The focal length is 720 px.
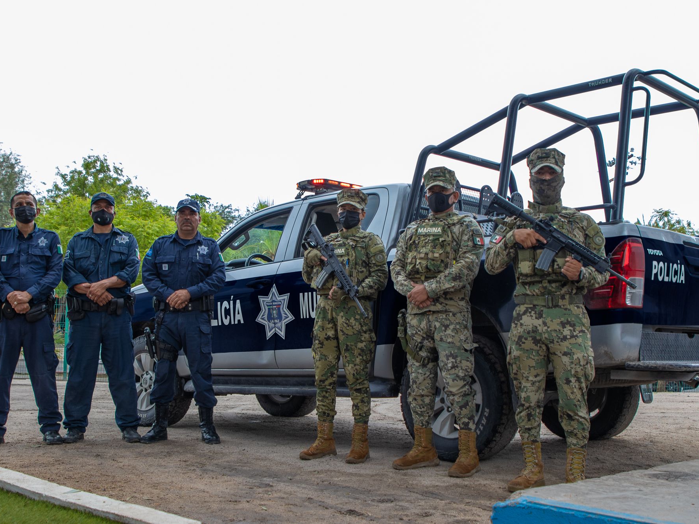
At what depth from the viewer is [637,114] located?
5.28 meters

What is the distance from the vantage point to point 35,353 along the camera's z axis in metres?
5.50

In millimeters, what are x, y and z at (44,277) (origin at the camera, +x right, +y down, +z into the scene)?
(-2303, 116, 5487)

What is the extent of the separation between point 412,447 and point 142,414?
95.3 inches

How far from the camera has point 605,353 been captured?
3910 mm

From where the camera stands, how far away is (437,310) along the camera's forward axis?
14.3 feet

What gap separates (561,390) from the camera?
12.6ft

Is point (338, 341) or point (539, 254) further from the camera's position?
point (338, 341)

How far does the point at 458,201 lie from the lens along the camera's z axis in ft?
17.6

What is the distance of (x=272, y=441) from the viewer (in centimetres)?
586

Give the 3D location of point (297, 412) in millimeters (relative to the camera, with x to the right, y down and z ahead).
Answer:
(-544, 1586, 7651)

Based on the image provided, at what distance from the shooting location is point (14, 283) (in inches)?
217

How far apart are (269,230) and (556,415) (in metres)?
2.76

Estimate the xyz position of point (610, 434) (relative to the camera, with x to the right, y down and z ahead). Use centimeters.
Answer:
(205, 136, 568)

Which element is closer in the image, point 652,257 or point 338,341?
point 652,257

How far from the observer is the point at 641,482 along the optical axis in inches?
106

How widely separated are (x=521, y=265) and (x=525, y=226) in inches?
9.0

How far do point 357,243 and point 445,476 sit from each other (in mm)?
1594

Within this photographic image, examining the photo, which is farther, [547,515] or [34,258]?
[34,258]

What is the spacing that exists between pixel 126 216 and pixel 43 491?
21.8 metres

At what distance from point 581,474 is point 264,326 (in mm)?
2739

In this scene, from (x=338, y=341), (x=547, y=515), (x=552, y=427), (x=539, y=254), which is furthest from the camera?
(x=552, y=427)

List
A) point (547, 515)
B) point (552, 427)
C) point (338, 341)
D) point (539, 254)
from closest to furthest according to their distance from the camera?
point (547, 515) < point (539, 254) < point (338, 341) < point (552, 427)
